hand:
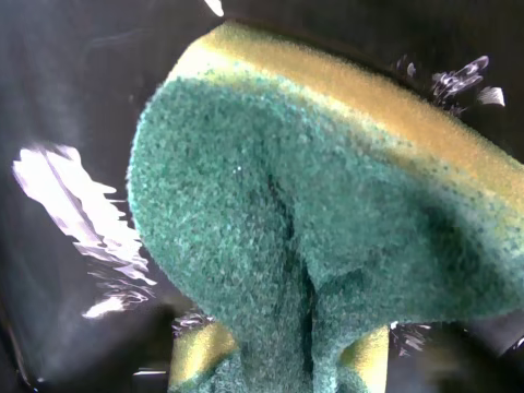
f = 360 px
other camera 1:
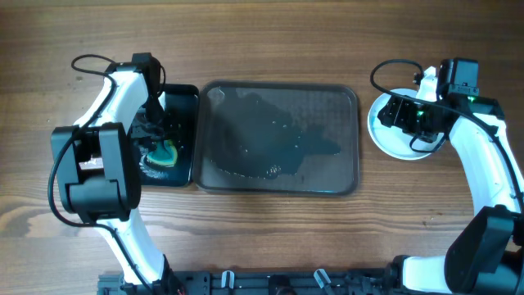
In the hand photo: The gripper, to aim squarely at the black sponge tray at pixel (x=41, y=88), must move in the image up.
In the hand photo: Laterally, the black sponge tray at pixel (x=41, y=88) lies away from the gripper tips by 2.3 inches to the left.
